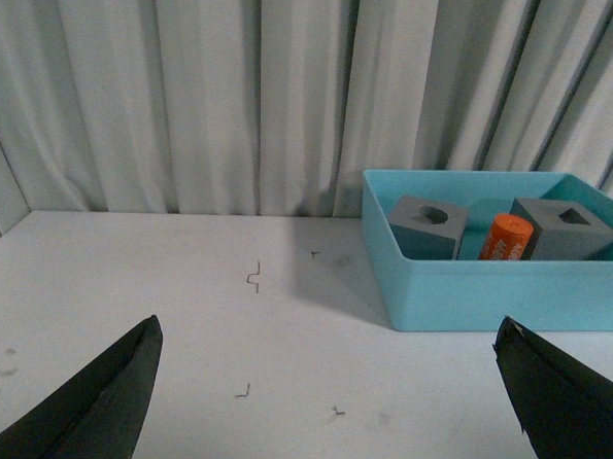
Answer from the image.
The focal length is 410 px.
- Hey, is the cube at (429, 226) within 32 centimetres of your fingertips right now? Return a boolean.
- False
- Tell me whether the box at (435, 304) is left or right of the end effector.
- Right.
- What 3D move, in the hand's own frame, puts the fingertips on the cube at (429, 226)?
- Right 16.7 centimetres; down 16.8 centimetres; forward 35.4 centimetres.
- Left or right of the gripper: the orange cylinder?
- Right.
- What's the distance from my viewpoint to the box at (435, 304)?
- 43.1 centimetres.
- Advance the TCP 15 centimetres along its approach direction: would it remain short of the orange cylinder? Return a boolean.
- True
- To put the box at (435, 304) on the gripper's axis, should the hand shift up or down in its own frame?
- Down.
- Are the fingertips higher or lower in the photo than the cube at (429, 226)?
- Lower.
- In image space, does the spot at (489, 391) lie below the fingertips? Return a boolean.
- True.
